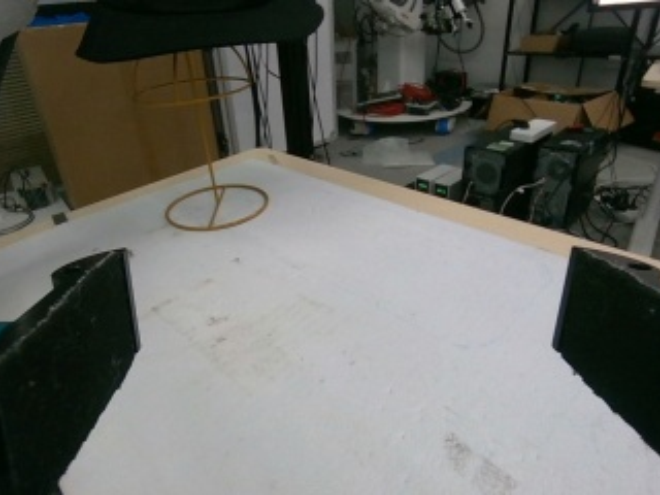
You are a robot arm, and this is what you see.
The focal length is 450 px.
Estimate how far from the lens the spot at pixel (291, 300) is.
The spot at pixel (291, 300) sits about 473mm away.
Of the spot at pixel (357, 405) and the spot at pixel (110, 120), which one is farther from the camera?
The spot at pixel (110, 120), it's more distant.
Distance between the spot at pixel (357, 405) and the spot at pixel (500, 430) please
It's about 102mm.
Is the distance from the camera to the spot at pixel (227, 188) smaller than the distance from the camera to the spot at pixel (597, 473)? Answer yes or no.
No
